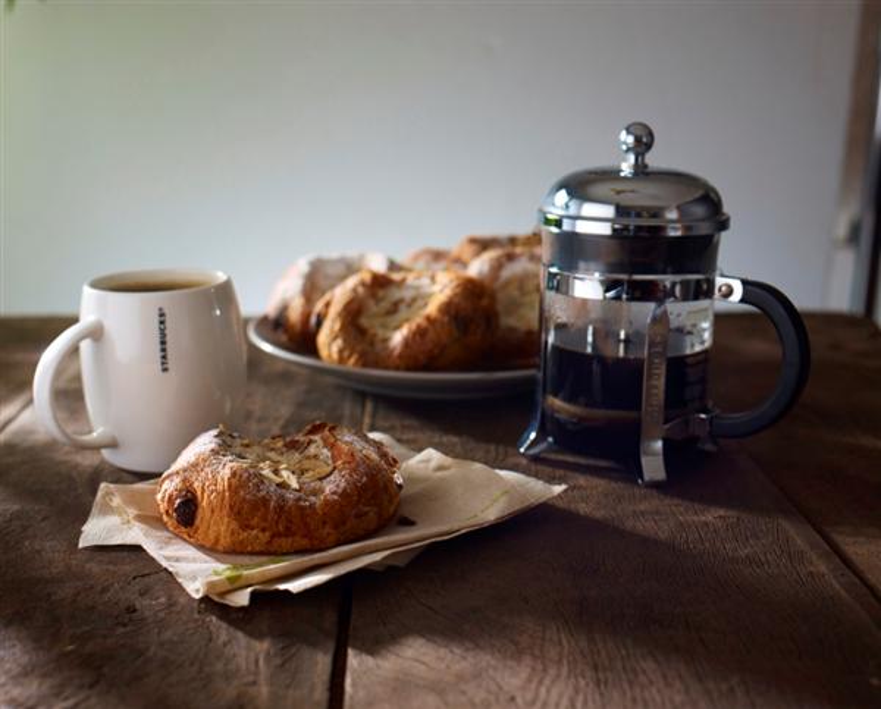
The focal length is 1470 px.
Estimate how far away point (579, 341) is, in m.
0.834
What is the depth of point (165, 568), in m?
0.713
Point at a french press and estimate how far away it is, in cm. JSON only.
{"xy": [640, 317], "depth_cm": 82.8}
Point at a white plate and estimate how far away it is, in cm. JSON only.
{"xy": [392, 376], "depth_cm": 92.1}
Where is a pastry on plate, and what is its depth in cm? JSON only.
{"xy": [279, 491], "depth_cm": 71.4}
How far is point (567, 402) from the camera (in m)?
0.838
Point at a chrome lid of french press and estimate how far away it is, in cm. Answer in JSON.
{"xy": [635, 197], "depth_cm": 79.0}
